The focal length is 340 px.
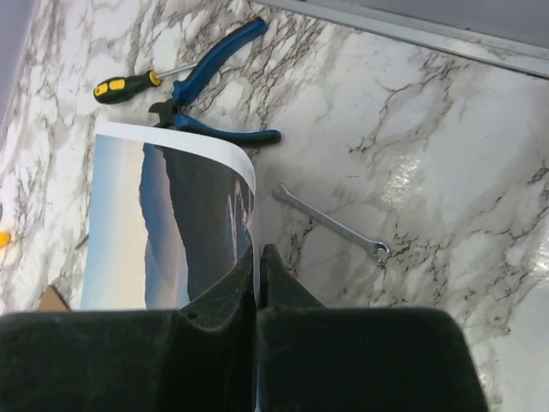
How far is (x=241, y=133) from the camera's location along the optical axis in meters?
0.29

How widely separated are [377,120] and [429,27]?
0.247ft

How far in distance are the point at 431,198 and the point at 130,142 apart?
1.019ft

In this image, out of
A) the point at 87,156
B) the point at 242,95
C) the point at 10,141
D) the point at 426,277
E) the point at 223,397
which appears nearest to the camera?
the point at 223,397

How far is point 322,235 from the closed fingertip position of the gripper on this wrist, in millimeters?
132

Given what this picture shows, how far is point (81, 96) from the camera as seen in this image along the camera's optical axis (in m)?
0.42

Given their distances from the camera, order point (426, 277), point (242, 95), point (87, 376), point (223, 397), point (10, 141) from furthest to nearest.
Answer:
point (10, 141), point (242, 95), point (426, 277), point (223, 397), point (87, 376)

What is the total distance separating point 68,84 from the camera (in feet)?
1.43

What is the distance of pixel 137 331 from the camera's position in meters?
0.03

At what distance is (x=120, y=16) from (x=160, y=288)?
1.044ft

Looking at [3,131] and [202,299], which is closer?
[202,299]

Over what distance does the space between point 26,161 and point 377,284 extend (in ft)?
1.65

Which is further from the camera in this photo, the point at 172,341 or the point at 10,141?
the point at 10,141

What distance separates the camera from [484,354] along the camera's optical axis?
222 millimetres

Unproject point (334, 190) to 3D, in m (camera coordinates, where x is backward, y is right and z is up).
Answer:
(-0.271, 0.046, 0.015)

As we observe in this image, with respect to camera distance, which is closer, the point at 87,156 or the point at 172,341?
the point at 172,341

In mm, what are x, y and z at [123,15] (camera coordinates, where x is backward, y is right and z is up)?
(-387, -179, 224)

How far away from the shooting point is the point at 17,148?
1.598ft

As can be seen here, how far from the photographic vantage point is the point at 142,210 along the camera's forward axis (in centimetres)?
36.5

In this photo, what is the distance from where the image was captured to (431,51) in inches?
9.45

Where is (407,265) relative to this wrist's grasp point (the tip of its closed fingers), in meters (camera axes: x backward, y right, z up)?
(-0.096, 0.101, -0.022)

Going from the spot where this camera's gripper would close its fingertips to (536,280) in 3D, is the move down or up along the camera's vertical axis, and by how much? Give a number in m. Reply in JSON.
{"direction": "down", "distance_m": 0.026}

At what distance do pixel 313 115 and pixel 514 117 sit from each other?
141 mm

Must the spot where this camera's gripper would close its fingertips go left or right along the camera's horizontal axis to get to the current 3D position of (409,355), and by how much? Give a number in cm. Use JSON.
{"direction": "right", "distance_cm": 1.8}

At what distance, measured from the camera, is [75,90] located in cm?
42.8

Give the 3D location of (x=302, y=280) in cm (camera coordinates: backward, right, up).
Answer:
(-28.2, 2.1, -6.0)

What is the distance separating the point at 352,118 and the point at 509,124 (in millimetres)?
105
